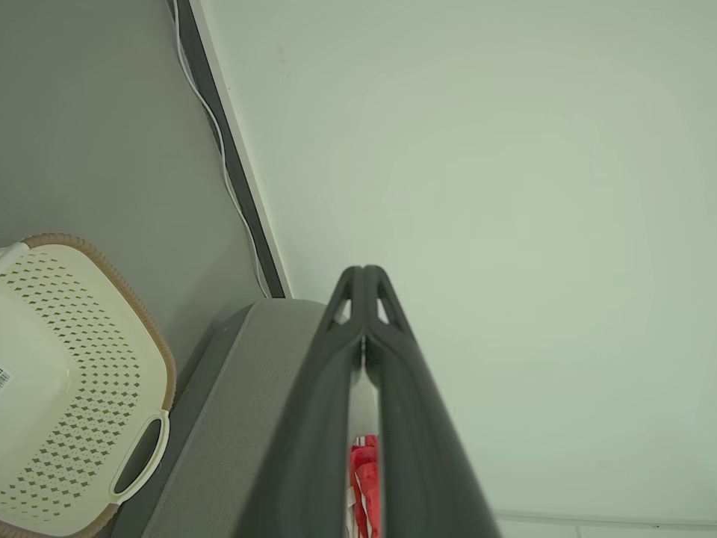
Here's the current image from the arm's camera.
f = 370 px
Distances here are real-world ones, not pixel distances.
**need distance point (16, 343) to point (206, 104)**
57.3 centimeters.

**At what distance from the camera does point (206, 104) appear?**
76.7 centimeters.

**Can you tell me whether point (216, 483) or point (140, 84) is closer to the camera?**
Point (216, 483).

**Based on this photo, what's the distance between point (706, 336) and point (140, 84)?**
135.1 centimeters.

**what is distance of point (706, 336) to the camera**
87.8 centimeters.

